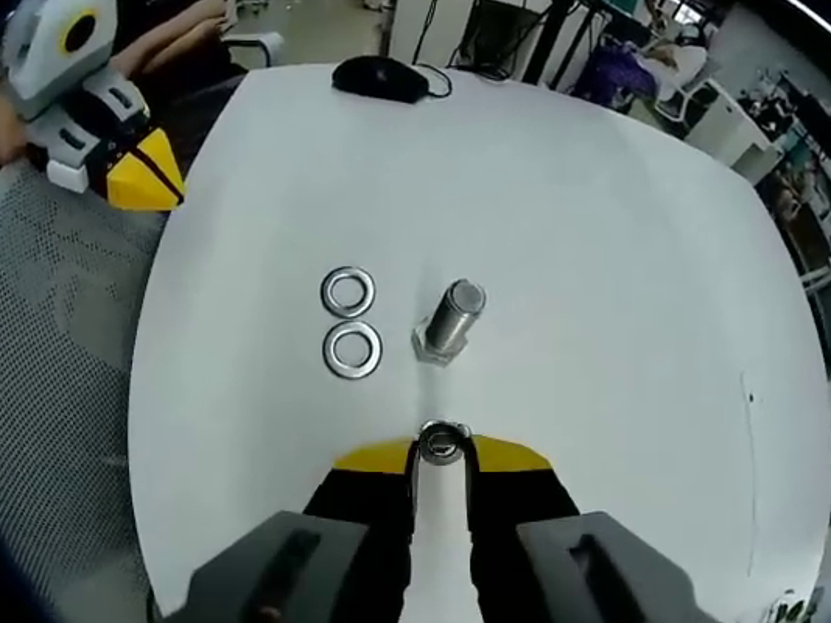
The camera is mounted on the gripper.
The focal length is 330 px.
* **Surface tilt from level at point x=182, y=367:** 0°
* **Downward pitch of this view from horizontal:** 66°
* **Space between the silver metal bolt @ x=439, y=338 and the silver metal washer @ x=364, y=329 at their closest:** 1.9 cm
